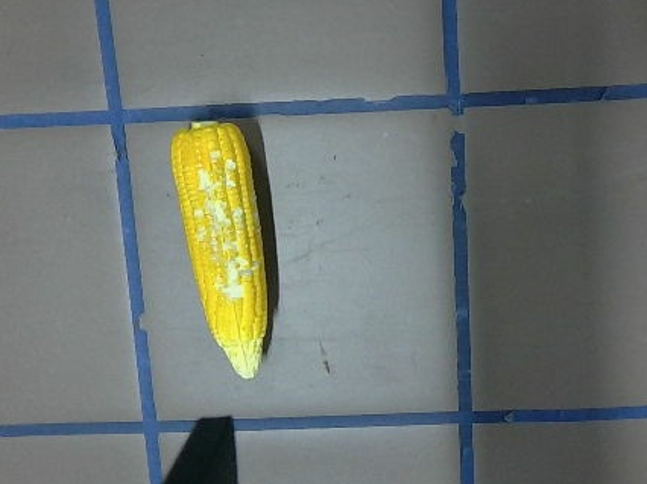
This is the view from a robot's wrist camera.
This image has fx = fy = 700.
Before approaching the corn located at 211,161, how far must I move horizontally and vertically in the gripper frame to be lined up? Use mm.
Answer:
129 millimetres left; 35 millimetres up
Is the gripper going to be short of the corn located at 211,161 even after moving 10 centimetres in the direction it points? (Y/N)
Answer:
Y
